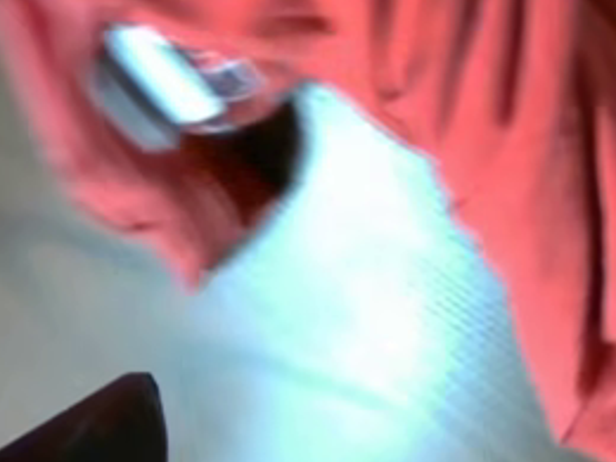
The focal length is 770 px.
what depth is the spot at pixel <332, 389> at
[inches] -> 12.5 in.
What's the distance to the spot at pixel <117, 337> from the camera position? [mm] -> 355 mm.
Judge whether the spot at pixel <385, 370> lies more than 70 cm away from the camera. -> No.
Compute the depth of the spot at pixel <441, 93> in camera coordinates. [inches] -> 6.8 in.
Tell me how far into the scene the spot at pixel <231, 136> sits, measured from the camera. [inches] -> 11.4 in.
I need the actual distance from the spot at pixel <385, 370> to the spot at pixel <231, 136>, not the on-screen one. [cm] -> 10.6 cm.
